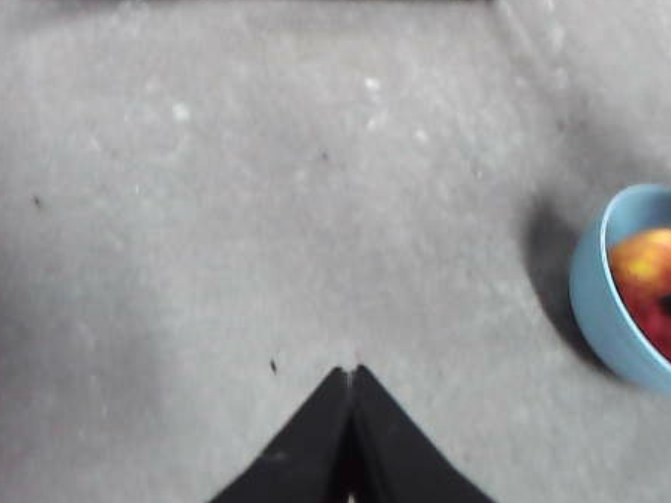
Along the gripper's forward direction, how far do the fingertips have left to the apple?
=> 8.7 in.
